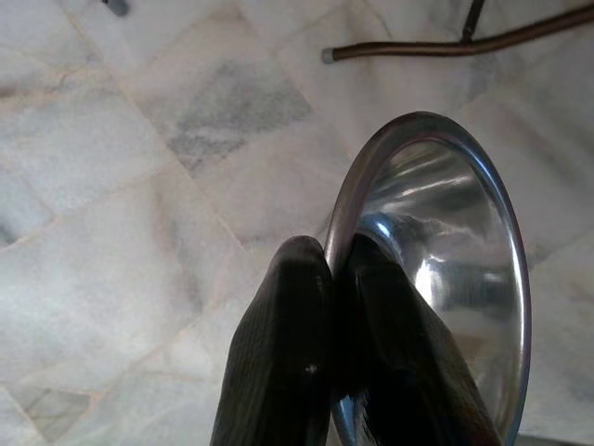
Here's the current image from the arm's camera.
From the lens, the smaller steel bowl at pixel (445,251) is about 0.166 m away.
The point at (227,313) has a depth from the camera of 0.664 m.
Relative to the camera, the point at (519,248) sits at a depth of 0.167 m.
